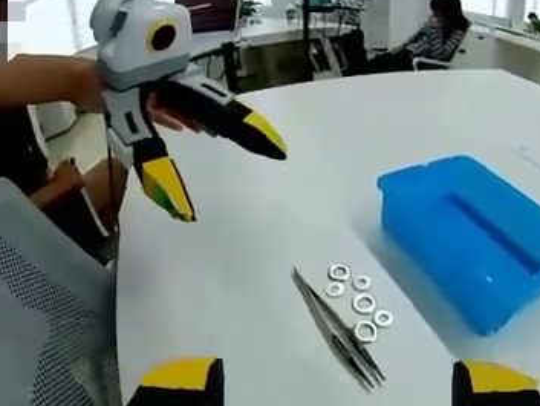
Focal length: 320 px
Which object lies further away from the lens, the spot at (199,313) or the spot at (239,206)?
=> The spot at (239,206)
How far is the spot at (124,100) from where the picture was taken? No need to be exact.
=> 230 millimeters
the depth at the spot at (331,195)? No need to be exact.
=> 358 millimeters
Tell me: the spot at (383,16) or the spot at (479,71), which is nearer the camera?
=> The spot at (479,71)
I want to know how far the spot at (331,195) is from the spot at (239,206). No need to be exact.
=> 104 millimeters
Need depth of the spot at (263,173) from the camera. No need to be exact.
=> 414 millimeters
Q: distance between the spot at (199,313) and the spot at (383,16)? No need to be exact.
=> 4910 millimeters
